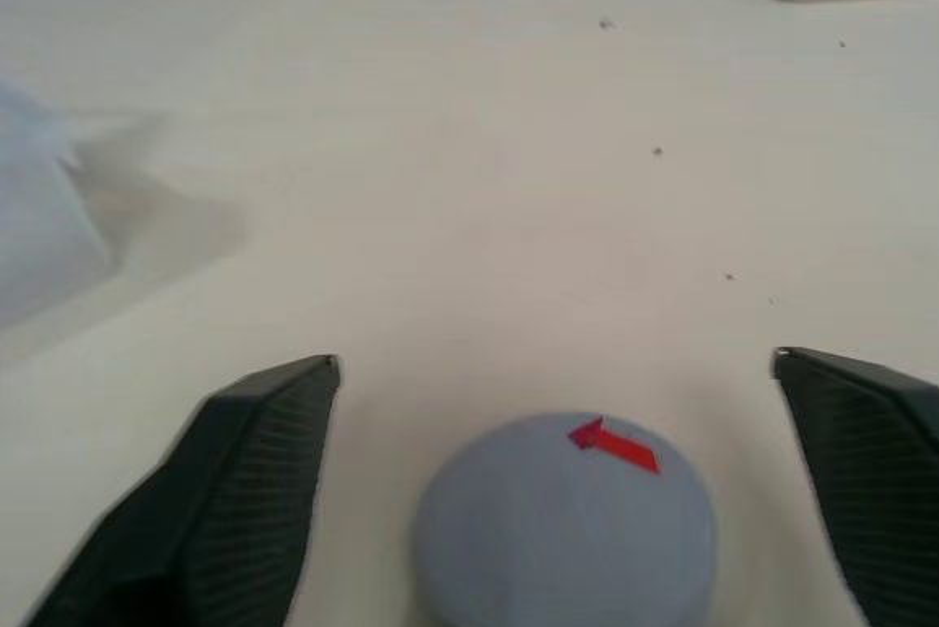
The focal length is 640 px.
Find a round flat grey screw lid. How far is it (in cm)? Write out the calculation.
Location: (567, 554)
Endpoints: (412, 556), (716, 556)
Size in the image = 716 − 412 = 304 px
True size ≈ 4.4 cm
Distance = focal length × true size ÷ size in the image = 640 × 4.4 ÷ 304 = 9.3 cm
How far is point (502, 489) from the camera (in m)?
0.098
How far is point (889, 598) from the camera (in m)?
0.071
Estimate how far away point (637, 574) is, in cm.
8.7
